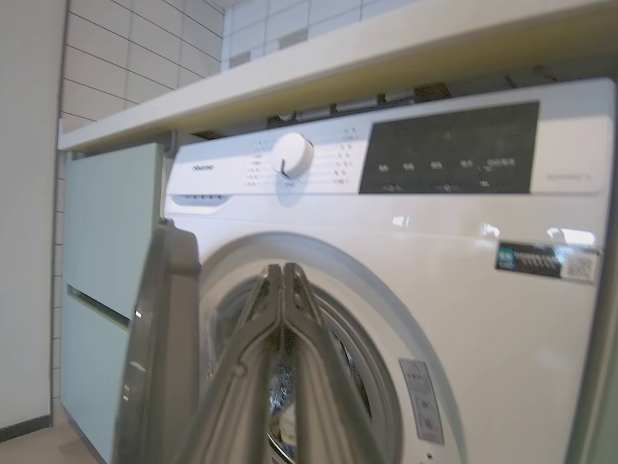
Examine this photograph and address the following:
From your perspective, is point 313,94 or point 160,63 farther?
point 160,63

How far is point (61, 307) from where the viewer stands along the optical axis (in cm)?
95.9

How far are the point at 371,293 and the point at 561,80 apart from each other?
0.795ft

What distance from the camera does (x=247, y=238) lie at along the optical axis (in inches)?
16.28

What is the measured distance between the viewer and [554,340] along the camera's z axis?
0.241 metres

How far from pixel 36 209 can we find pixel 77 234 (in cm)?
25.6

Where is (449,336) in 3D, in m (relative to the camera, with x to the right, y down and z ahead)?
(0.123, 0.092, 0.284)

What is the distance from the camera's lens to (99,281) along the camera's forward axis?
708 mm

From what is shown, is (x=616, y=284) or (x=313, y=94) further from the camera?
(x=313, y=94)

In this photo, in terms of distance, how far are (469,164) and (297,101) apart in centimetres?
20.8

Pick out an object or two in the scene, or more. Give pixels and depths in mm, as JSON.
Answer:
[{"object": "washing machine", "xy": [454, 289], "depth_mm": 280}, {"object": "dial", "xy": [291, 155], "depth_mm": 368}]

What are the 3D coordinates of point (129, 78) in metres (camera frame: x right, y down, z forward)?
(-0.656, -0.558, 1.087)

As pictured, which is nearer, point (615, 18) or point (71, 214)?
point (615, 18)

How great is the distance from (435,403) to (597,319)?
15.2cm

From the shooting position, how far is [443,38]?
26.1 centimetres

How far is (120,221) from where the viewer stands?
0.633 meters

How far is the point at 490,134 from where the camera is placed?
27.1 cm

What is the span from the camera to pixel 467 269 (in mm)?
275
